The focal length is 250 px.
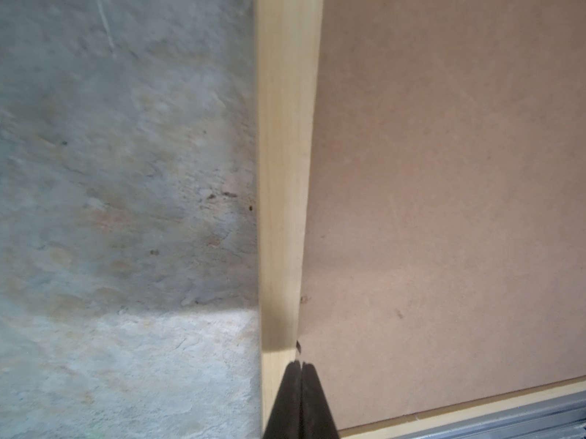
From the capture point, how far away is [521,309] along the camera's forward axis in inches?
5.50

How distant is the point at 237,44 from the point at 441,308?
14.0 centimetres

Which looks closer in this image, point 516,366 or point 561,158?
point 561,158

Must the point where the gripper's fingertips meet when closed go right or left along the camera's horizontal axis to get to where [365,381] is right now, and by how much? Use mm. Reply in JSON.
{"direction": "right", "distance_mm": 42}

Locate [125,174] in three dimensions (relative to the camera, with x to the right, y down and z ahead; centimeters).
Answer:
(-5.1, -1.3, 7.6)

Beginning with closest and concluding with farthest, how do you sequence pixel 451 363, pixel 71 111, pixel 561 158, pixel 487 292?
pixel 71 111, pixel 561 158, pixel 487 292, pixel 451 363

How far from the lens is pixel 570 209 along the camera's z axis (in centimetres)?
11.3

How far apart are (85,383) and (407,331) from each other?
155 millimetres

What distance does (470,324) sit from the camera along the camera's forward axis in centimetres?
13.7

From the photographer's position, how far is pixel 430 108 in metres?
0.081

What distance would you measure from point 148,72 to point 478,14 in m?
0.094

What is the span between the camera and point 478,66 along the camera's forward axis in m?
0.079

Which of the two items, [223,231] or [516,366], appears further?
[516,366]

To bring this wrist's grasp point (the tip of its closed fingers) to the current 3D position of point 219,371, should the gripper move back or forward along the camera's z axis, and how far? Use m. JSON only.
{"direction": "forward", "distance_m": 0.028}

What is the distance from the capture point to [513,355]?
0.160 meters

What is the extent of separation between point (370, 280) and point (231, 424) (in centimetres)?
11.7

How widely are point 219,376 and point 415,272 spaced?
107 millimetres

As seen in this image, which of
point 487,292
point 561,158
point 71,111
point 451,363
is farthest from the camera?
point 451,363

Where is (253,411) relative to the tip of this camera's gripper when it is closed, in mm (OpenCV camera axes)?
(-23, 49, 47)

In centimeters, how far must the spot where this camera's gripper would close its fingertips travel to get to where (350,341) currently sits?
4.2

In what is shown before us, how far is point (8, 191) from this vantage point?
72mm

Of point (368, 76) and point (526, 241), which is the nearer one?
point (368, 76)

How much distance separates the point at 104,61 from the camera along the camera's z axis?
0.213ft

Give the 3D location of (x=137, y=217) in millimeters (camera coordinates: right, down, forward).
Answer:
(-51, 0, 82)

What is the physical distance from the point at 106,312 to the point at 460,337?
17.9 centimetres

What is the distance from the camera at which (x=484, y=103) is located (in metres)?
0.084

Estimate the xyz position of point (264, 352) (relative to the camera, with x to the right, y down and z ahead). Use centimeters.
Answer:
(-1.2, 5.5, 10.7)
